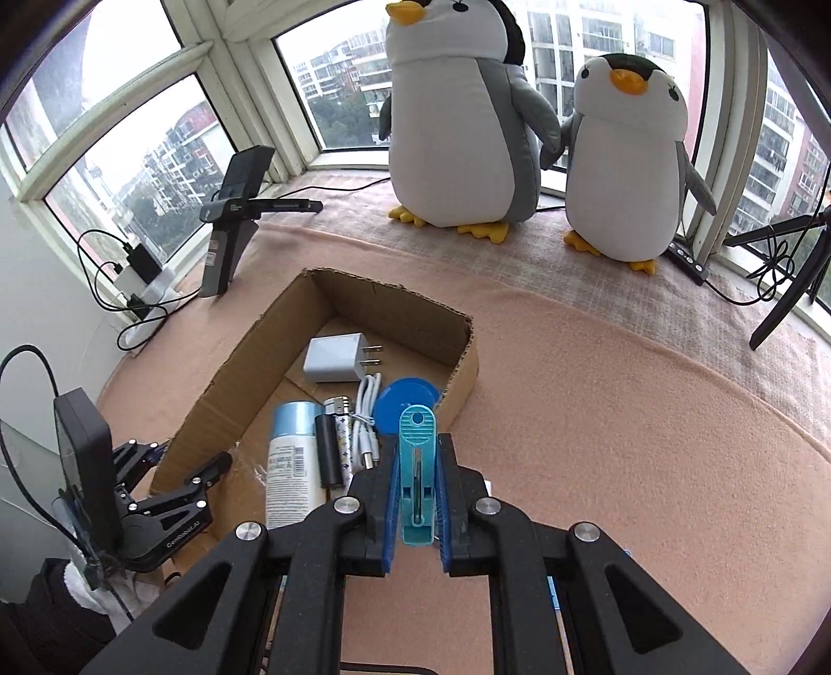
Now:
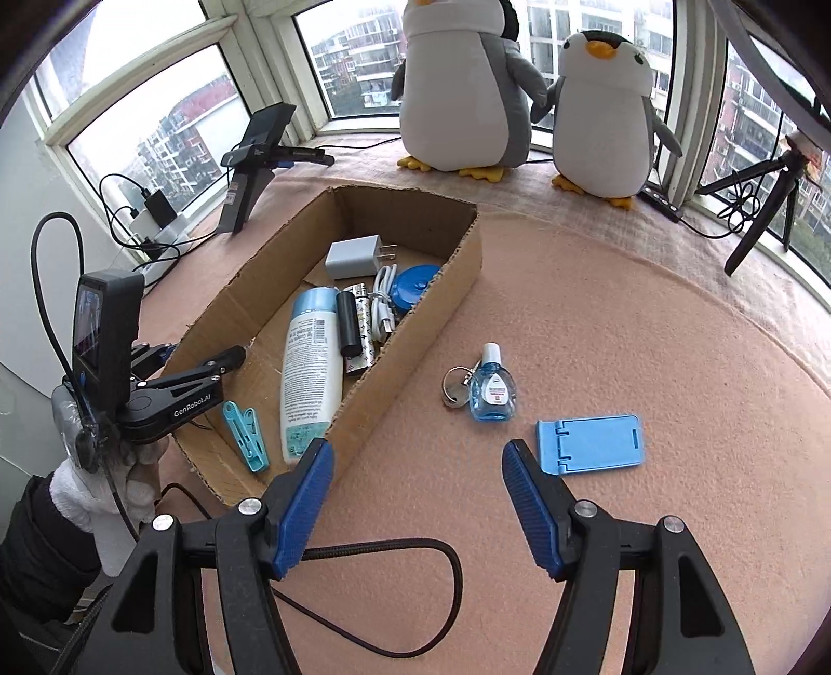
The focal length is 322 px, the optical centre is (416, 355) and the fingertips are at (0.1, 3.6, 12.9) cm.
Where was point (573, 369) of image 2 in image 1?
[570, 503]
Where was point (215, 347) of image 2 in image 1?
[200, 454]
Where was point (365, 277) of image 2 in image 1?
[349, 384]
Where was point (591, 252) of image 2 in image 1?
[605, 343]
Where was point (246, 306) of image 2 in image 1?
[227, 411]
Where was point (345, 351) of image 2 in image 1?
[326, 486]
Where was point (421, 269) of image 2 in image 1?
[408, 384]
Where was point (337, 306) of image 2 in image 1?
[316, 431]
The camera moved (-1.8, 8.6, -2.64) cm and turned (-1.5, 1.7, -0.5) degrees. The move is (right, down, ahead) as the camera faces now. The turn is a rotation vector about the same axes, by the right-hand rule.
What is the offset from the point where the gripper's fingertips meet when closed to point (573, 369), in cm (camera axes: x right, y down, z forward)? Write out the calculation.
Match in image 1: (570, 503)
Lens distortion: too large to triangulate
Depth ≈ 21.6 cm
Right of the camera ≈ 11.5 cm
Down from the camera ≈ 1.1 cm
Offset = (right, down, depth) - fingertips = (11.5, 1.1, 21.6) - (0.1, 3.6, 12.9) = (11.4, -2.5, 8.7) cm
Would the fingertips close on that exact spot? no
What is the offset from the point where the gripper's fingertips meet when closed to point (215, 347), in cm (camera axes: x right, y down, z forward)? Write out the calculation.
Match in image 1: (200, 454)
Lens distortion: too large to triangulate
Depth ≈ 23.6 cm
Right of the camera ≈ -17.1 cm
Down from the camera ≈ -0.7 cm
Offset = (right, down, depth) - fingertips = (-17.1, -0.7, 23.6) - (0.1, 3.6, 12.9) = (-17.2, -4.3, 10.7) cm
Would the fingertips close on that exact spot? no
